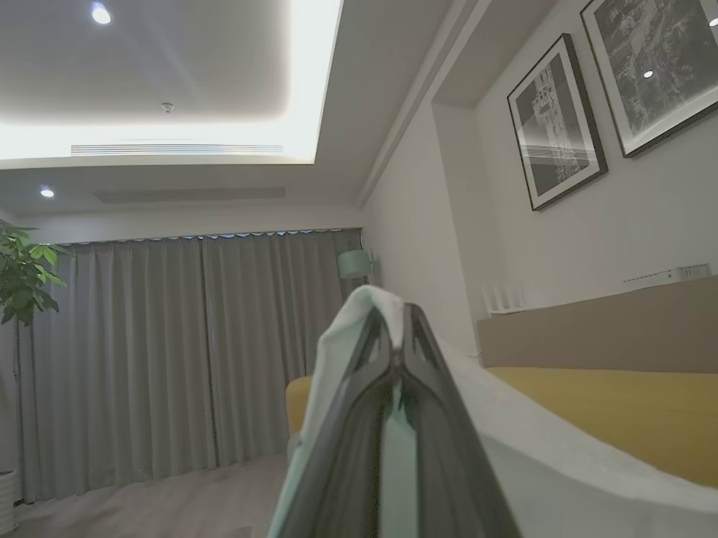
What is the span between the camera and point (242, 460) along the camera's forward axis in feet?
10.472

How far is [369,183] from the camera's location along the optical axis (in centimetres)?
336.7

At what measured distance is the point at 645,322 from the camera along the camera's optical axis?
920mm

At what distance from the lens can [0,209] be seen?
3.062 m

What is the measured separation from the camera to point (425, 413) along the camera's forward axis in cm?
7.0

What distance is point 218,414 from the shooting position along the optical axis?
323.9cm

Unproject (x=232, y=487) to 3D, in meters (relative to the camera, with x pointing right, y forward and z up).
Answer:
(-0.872, 2.513, -1.510)

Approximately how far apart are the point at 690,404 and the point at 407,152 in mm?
2238

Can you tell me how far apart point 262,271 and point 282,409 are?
1306 mm

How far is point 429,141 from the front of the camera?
2171mm

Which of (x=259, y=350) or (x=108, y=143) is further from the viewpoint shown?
(x=259, y=350)

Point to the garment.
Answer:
[588,479]

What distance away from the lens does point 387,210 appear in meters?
3.039

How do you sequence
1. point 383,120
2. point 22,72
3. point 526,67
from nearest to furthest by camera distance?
point 526,67
point 22,72
point 383,120

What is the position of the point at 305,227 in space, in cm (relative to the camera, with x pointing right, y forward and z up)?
(-52.5, 376.6, 41.3)

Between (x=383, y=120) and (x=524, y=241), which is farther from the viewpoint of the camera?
(x=383, y=120)

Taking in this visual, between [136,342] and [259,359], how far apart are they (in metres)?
1.024

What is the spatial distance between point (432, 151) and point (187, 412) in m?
2.899
